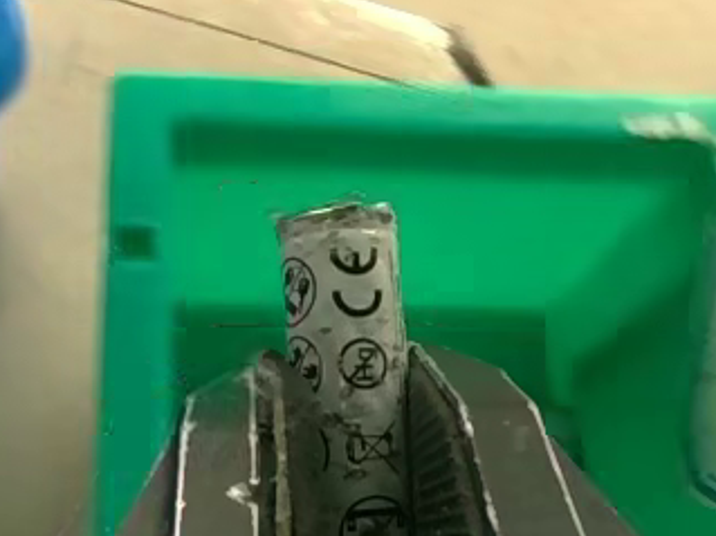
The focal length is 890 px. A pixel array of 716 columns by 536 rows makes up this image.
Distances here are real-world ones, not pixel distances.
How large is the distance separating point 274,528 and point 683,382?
0.362ft

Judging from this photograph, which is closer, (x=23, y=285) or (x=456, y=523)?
(x=456, y=523)

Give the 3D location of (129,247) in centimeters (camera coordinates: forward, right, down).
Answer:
(12.9, -3.4, -0.3)

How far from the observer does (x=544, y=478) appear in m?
0.070

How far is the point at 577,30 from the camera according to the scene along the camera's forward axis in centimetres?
27.1

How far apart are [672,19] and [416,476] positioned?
0.232 m

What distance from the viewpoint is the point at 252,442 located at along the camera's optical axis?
7.3 cm

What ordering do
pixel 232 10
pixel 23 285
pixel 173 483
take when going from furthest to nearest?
1. pixel 232 10
2. pixel 23 285
3. pixel 173 483

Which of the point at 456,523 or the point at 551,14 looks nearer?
the point at 456,523

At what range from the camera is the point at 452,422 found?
7.7cm

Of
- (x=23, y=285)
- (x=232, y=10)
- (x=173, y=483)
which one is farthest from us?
(x=232, y=10)

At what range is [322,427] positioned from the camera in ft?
0.292

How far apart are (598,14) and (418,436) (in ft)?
0.722

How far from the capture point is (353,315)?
0.091 m

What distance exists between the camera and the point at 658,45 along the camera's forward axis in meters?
0.274

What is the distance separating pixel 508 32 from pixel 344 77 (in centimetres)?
5.2

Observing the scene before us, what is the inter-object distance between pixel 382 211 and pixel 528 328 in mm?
114

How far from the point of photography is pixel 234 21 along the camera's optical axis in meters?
0.248

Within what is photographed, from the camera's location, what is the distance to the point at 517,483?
0.069 m

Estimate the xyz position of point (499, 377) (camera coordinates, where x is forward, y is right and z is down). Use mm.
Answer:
(84, 13, 10)

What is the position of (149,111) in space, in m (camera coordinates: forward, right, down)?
(0.137, -0.033, -0.025)

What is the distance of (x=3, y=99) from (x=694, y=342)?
129 mm
